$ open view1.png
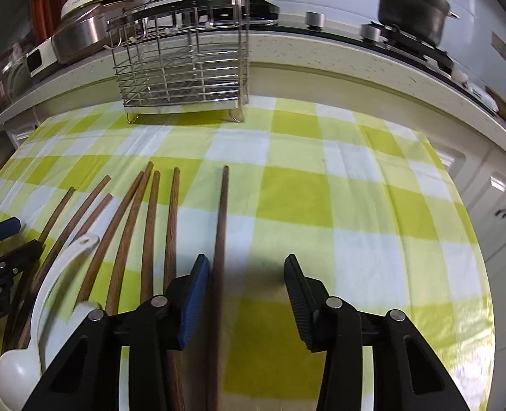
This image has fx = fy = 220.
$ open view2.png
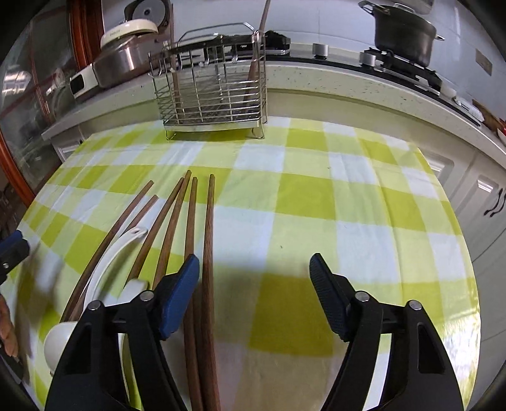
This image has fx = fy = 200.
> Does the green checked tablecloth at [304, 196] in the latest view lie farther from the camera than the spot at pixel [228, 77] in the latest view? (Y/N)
N
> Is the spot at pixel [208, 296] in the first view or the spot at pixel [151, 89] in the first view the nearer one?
spot at pixel [208, 296] in the first view
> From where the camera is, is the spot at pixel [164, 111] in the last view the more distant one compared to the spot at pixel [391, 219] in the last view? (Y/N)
Y
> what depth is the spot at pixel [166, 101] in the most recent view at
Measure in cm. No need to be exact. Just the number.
24
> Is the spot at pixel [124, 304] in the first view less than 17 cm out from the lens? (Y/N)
Y
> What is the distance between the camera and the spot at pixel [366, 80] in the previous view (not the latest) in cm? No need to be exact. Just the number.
23
